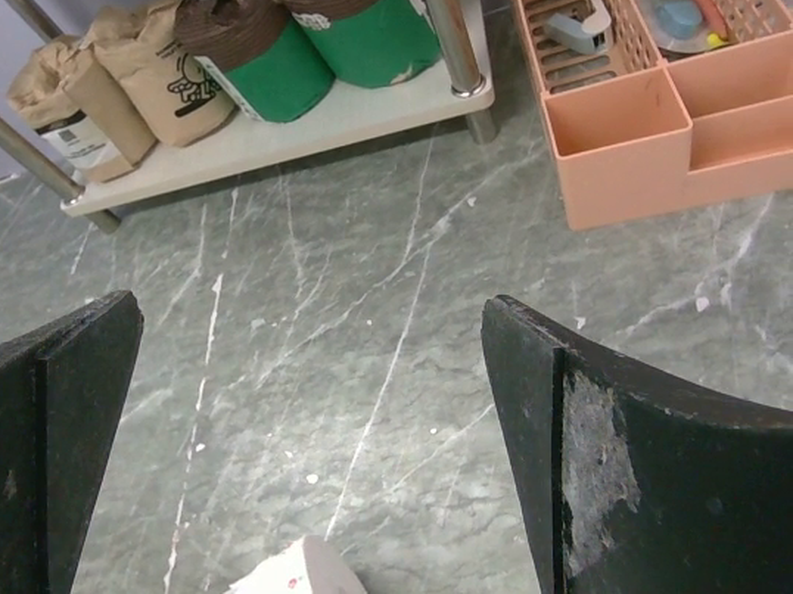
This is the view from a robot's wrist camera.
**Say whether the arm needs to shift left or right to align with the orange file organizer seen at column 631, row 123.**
right

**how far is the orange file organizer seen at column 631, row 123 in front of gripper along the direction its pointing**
approx. 26.1cm

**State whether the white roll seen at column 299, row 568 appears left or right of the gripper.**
left

